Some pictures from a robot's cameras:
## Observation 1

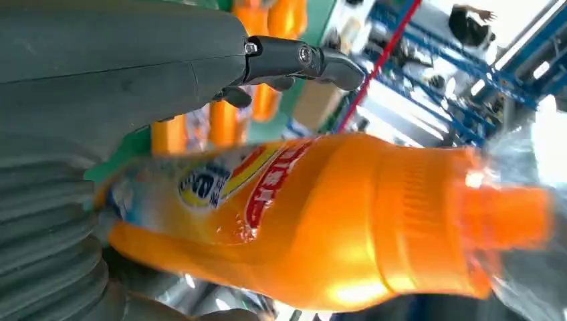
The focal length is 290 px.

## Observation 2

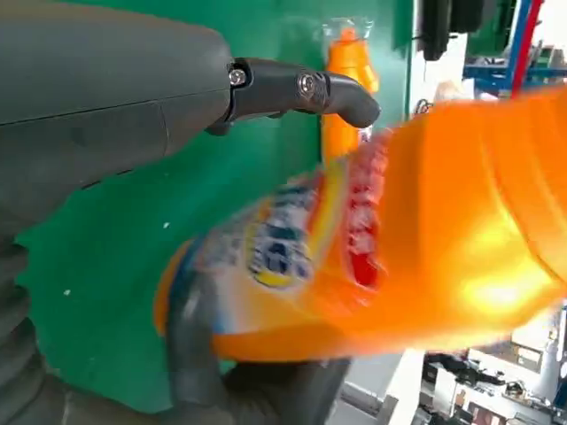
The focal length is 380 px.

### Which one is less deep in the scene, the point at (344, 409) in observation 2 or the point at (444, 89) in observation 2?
That's the point at (444, 89) in observation 2.

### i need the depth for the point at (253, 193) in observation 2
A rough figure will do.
Depth: 45 cm.

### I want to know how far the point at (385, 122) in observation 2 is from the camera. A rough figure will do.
It's roughly 75 cm from the lens.

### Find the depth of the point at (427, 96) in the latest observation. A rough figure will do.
About 96 cm.

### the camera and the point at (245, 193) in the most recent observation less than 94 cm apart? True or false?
True.

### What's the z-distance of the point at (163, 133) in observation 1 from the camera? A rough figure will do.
Around 37 cm.

